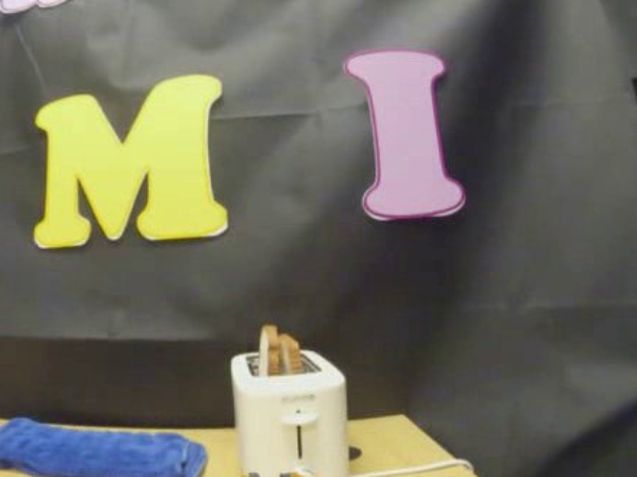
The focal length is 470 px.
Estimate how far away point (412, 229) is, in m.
0.641
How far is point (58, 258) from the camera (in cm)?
70.8
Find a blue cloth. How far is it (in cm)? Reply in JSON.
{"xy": [87, 457], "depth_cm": 54.3}
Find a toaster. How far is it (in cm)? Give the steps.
Position in the image: (286, 406)
Endpoints: (236, 427), (346, 420)
Size in pixels = sqrt((346 - 236)**2 + (427 - 420)**2) = 110 px
True size ~ 11.5 cm
Distance = focal length * true size / size in pixels = 470 * 11.5 / 110 = 49.1 cm
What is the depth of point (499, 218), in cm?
61.0
